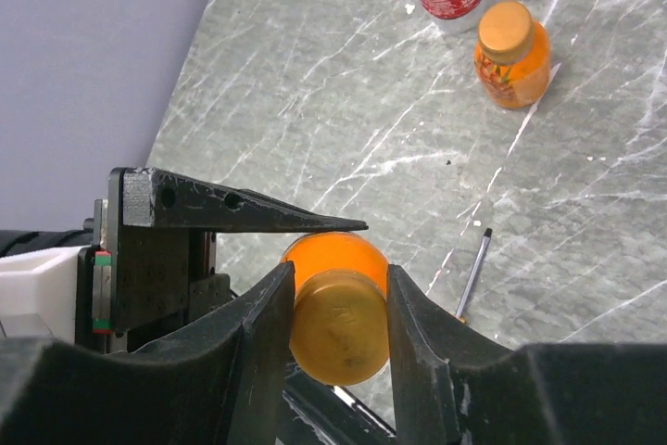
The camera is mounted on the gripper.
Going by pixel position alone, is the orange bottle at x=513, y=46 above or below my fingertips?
Above
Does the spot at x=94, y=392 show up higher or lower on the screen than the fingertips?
Lower
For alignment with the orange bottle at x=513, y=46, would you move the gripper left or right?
Right
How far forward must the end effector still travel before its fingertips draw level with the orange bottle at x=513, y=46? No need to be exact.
Around 0.21 m
